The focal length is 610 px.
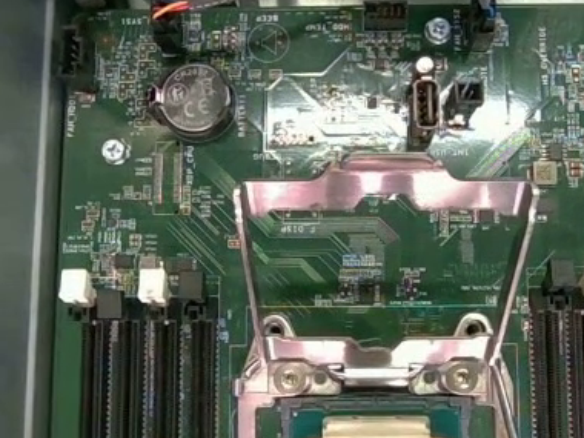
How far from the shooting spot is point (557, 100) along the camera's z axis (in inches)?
6.82

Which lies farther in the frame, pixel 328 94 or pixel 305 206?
pixel 328 94

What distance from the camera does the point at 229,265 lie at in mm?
174

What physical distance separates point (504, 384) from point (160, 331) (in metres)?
0.095

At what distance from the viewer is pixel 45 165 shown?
17.9 centimetres

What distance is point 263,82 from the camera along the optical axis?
7.18 inches

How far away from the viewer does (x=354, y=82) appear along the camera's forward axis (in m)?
0.180

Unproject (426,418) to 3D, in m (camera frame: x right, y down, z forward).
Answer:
(0.036, 0.053, 0.156)

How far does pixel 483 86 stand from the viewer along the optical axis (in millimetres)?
165

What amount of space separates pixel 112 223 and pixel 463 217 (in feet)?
0.329

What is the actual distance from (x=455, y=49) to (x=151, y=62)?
90mm

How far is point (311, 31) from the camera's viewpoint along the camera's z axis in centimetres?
18.4

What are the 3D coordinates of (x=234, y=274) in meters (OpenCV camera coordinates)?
(-0.016, 0.016, 0.174)

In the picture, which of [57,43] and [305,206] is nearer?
[305,206]

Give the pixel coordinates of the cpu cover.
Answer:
(386, 192)

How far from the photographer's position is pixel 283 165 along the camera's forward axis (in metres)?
0.178

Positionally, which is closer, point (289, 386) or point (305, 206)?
point (305, 206)

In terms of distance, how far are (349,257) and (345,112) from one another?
0.042 metres
